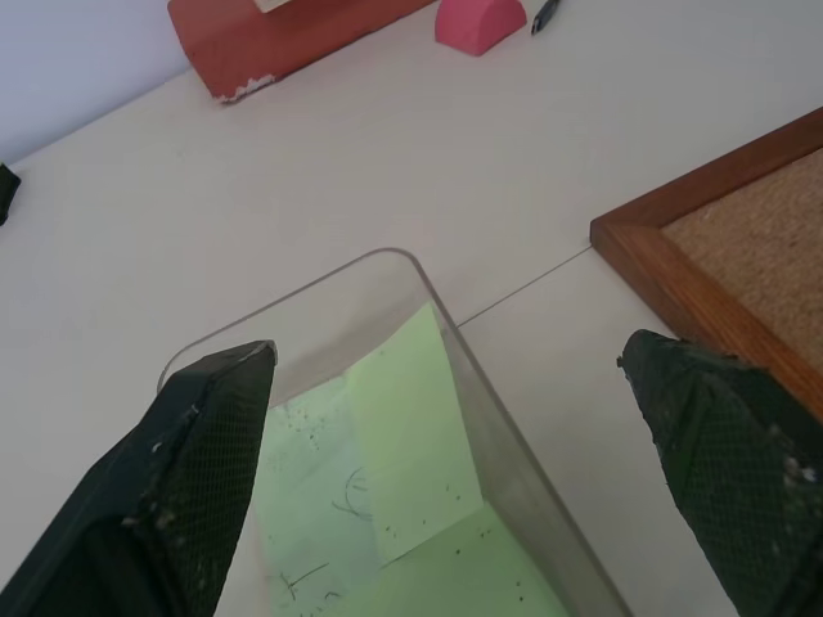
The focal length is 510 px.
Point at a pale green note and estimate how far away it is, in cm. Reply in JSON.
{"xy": [425, 487], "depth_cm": 18.9}
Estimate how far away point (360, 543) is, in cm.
18.5
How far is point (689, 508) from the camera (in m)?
0.08
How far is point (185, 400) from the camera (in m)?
0.07
